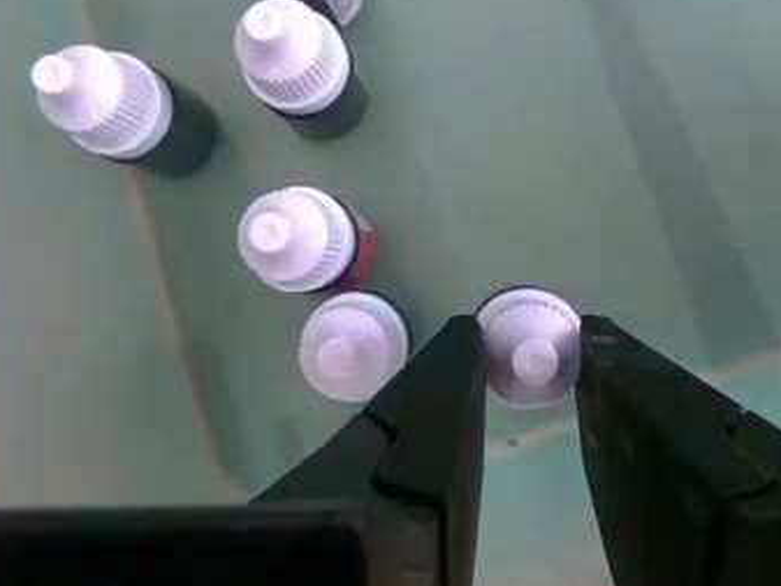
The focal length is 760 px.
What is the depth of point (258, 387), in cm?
15.7
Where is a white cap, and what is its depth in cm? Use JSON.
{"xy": [355, 334], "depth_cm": 12.6}
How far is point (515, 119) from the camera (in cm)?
16.3
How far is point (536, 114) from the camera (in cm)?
16.3
